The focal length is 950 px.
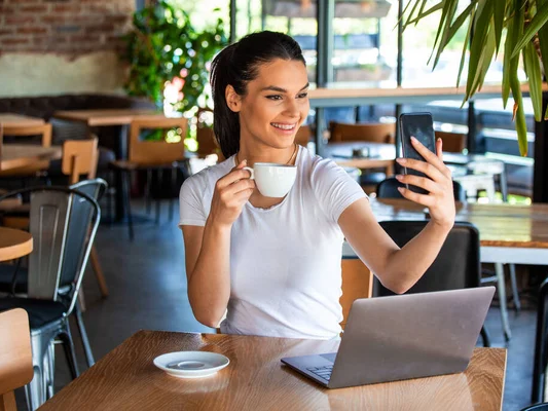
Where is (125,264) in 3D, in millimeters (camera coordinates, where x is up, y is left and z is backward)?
(-387, 970, -6228)

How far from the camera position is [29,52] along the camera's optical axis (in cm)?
898

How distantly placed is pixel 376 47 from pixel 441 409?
4.64 meters

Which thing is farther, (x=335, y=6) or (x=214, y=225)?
(x=335, y=6)

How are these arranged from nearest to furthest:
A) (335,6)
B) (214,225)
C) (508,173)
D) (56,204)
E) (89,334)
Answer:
1. (214,225)
2. (56,204)
3. (89,334)
4. (335,6)
5. (508,173)

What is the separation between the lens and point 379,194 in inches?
160

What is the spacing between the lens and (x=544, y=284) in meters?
3.57

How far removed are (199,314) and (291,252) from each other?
25 centimetres

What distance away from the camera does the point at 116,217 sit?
7782mm

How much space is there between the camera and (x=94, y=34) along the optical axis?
916 centimetres

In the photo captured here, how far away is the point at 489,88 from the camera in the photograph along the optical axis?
221 inches

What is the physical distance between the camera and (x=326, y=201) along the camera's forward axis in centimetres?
216

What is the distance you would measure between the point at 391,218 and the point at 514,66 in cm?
183

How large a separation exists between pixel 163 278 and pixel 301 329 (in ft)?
12.3

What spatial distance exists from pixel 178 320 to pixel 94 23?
504 cm

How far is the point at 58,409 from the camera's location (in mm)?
1546

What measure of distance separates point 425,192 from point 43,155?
13.5ft

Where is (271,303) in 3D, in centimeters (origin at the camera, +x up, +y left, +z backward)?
(-22, 0, -213)

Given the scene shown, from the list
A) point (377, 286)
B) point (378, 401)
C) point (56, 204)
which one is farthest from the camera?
point (56, 204)

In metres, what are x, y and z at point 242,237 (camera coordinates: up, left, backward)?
(-0.07, 0.07, -2.17)

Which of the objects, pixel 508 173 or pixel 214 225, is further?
pixel 508 173

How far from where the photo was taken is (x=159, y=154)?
7.31m
